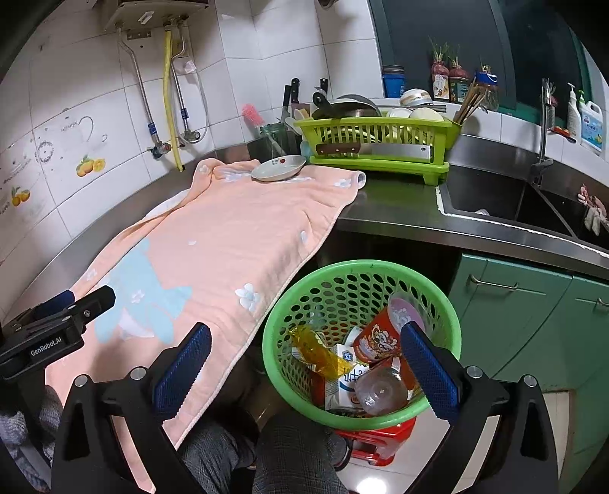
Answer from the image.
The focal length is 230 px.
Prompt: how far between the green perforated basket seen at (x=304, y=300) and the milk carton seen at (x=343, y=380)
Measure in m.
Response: 0.145 m.

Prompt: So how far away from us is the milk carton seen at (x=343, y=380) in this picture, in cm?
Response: 30.9 cm.

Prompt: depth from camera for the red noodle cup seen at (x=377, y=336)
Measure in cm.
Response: 31.1 cm.

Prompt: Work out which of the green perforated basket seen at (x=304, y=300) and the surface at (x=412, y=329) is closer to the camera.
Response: The surface at (x=412, y=329).

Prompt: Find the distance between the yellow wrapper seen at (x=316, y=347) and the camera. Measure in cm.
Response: 32.1 cm.

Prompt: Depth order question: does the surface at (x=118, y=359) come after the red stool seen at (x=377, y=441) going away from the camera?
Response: No.

